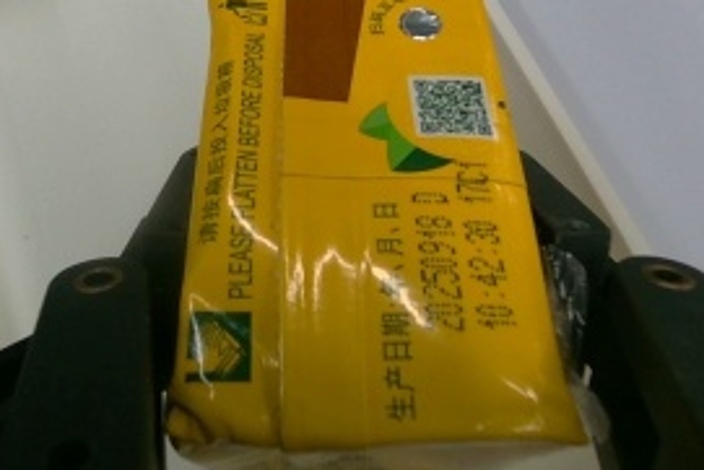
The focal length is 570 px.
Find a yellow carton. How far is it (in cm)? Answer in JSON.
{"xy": [367, 341], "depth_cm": 6.7}
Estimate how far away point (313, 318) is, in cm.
6.8
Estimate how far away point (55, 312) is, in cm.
6.5
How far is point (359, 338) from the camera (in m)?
0.067
